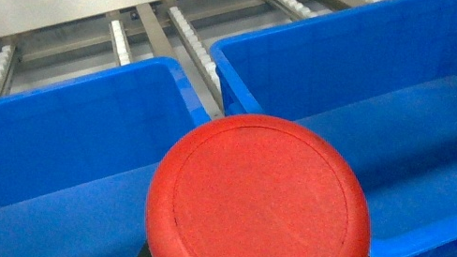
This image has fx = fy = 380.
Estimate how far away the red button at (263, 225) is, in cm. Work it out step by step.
Actual size ≈ 3.7 cm
Edge pixels: (146, 225), (370, 225)
Size in the image = 370 - 146 = 224 px
Distance from the camera = focal length × actual size / size in the image = 380 × 3.7 / 224 = 6.3 cm
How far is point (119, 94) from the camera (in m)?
0.45
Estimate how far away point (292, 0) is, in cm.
98.5
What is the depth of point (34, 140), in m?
0.46
